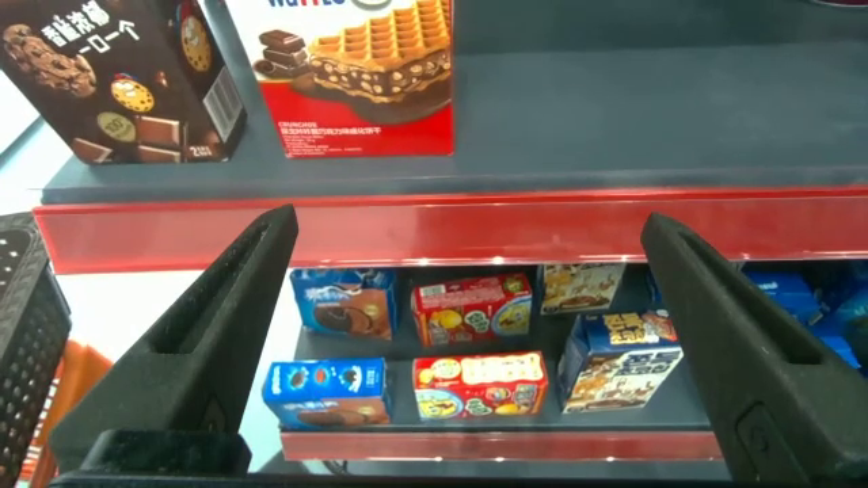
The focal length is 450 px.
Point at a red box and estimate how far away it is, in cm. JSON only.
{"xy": [361, 68], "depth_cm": 20.9}
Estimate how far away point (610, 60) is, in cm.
31.0
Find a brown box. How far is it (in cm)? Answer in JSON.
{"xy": [122, 75], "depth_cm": 21.2}
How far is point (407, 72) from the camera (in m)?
0.211
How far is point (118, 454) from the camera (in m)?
0.060
